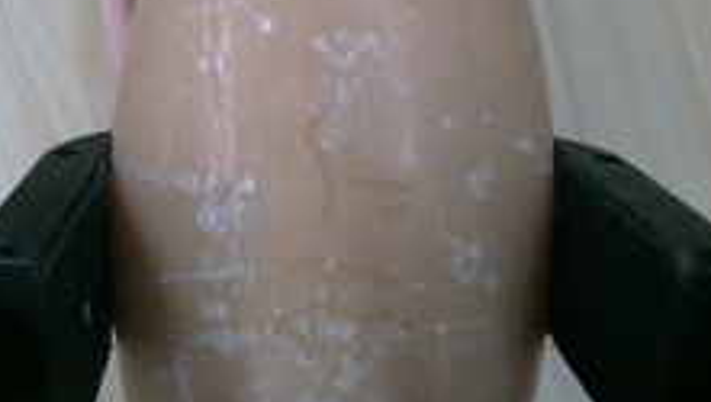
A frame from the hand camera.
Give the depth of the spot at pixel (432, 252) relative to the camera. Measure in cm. 7.3 centimeters
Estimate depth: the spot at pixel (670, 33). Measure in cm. 21.6 centimeters
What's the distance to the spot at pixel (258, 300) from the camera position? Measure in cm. 7.1 centimeters
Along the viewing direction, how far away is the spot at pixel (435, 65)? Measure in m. 0.071 meters
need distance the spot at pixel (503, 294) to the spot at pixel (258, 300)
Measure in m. 0.026 meters
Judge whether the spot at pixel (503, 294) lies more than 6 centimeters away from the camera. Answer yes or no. yes
